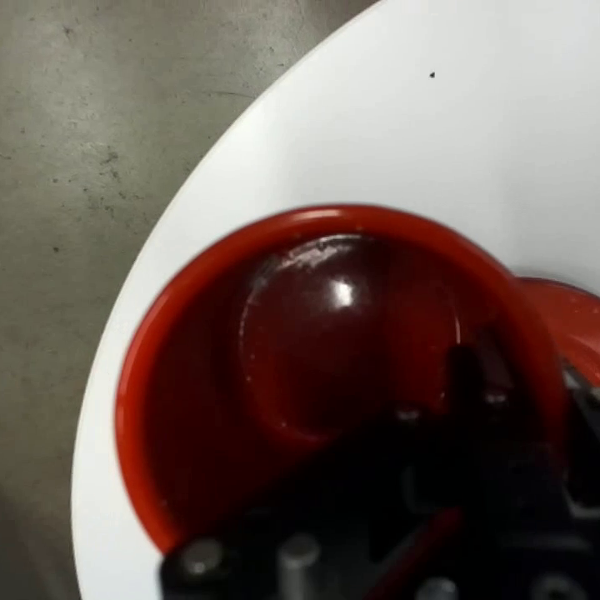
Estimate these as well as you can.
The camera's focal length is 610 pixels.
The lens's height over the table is 15.7 inches.
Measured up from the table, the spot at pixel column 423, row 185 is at 0.0 inches.
